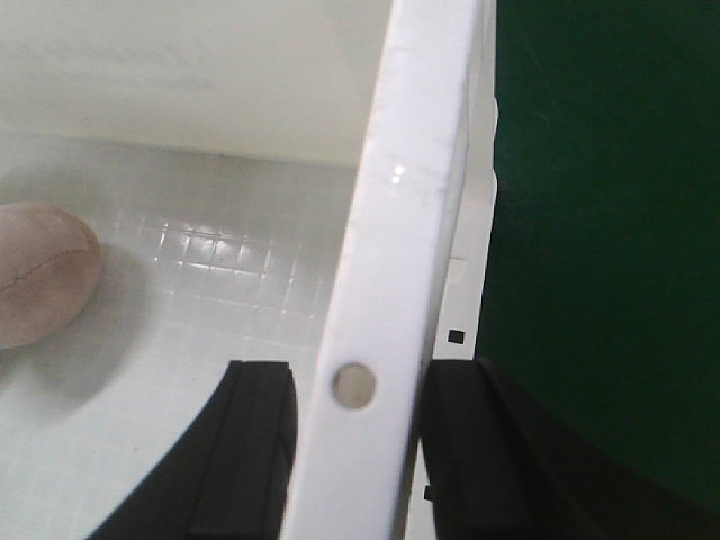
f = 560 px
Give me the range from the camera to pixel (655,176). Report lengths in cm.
34.7 cm
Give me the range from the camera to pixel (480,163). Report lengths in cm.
24.5 cm
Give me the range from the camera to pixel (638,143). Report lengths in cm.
35.4 cm
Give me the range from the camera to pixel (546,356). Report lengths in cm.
33.6 cm
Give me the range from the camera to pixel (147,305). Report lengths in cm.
34.6 cm
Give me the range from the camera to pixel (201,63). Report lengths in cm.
25.2 cm
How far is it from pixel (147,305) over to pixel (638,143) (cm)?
32.1 cm
